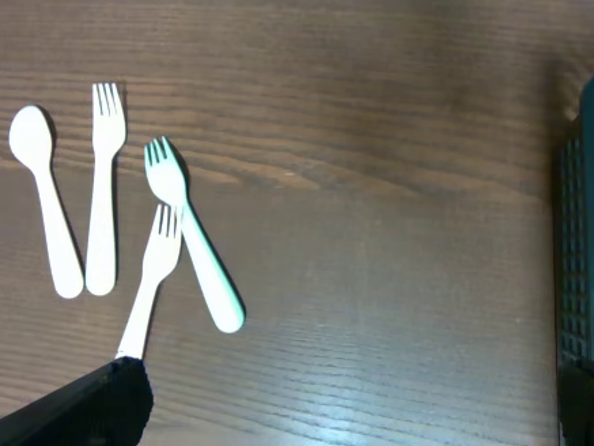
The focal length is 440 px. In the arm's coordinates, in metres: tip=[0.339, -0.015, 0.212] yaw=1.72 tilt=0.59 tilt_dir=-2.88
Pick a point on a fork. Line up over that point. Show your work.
Fork: pixel (165, 176)
Where the gripper would land: (368, 314)
Gap right in the picture ≈ -0.156 m
Gap up in the picture ≈ 0.101 m
Picture right, in the arm's axes = (cos(yaw), sin(yaw)) = (cos(1.72), sin(1.72)) = (-0.149, 0.989)
Picture up, in the arm's axes = (-sin(yaw), cos(yaw)) = (-0.989, -0.149)
Move = gap right * picture right + gap up * picture up = -0.156 * (-0.149, 0.989) + 0.101 * (-0.989, -0.149) = (-0.077, -0.169) m
Target = tip + move = (0.339, -0.015) + (-0.077, -0.169) = (0.262, -0.184) m
Length of the move = sqrt((-0.077)^2 + (-0.169)^2) = 0.186 m
Lined up already (within 0.02 m)? 0.186 >= 0.02, so no
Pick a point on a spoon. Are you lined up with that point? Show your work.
Spoon: pixel (29, 128)
Where the gripper would land: (368, 314)
Gap right in the picture ≈ -0.275 m
Gap up in the picture ≈ 0.143 m
Picture right, in the arm's axes = (cos(yaw), sin(yaw)) = (cos(1.72), sin(1.72)) = (-0.149, 0.989)
Picture up, in the arm's axes = (-sin(yaw), cos(yaw)) = (-0.989, -0.149)
Move = gap right * picture right + gap up * picture up = -0.275 * (-0.149, 0.989) + 0.143 * (-0.989, -0.149) = (-0.100, -0.293) m
Target = tip + move = (0.339, -0.015) + (-0.100, -0.293) = (0.239, -0.308) m
Length of the move = sqrt((-0.100)^2 + (-0.293)^2) = 0.310 m
Lined up (within 0.02 m)? 0.310 >= 0.02, so no
